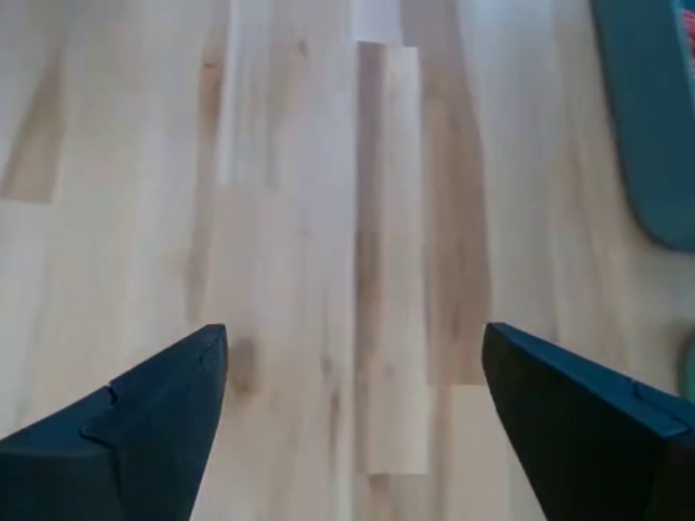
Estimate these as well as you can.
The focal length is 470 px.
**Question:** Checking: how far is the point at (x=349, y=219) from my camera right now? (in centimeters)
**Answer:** 29

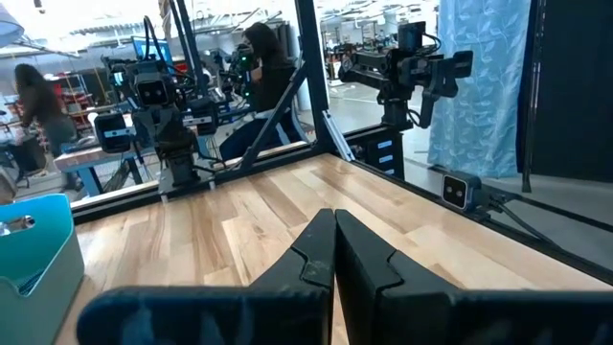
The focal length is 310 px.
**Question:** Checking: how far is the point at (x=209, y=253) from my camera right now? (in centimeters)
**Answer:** 48

